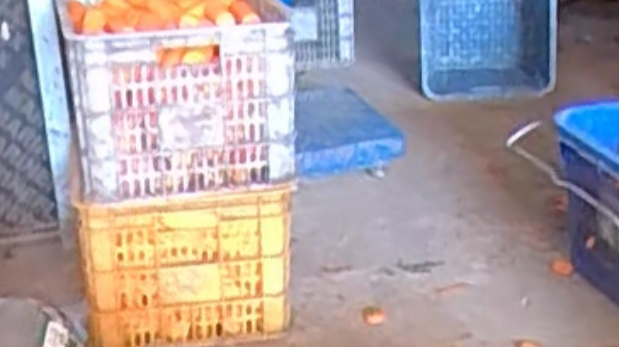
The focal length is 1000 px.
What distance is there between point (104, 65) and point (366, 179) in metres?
0.79

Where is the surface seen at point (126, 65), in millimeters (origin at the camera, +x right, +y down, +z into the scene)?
(-274, -162, 1491)

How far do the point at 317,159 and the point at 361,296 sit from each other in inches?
18.52

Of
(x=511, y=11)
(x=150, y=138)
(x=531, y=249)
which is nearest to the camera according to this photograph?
(x=150, y=138)

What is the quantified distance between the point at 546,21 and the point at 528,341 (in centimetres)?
124.9

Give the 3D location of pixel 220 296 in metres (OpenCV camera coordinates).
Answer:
(-0.143, 0.197, 1.609)

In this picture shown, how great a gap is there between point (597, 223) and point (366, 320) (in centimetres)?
40.8

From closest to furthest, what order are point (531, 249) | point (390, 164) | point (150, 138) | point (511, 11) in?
point (150, 138), point (531, 249), point (390, 164), point (511, 11)

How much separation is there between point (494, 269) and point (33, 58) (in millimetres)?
1008

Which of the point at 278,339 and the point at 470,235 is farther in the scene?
the point at 470,235

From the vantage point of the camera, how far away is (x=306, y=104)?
2.27 metres

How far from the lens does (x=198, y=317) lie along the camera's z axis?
1613 millimetres

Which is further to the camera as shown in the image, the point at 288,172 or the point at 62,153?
the point at 62,153

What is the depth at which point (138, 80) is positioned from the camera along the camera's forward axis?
59.30 inches

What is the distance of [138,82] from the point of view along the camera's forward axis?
150.6 cm

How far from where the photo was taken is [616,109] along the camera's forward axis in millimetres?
1747

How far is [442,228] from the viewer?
6.385 ft

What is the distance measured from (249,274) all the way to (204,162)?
20.1 centimetres

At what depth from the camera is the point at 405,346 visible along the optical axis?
1.61 meters

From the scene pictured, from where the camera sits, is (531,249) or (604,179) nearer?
(604,179)

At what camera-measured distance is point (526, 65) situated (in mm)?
2694

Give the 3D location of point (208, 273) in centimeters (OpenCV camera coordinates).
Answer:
(-16.0, 15.7, 159.2)

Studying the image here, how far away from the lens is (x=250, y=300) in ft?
5.34
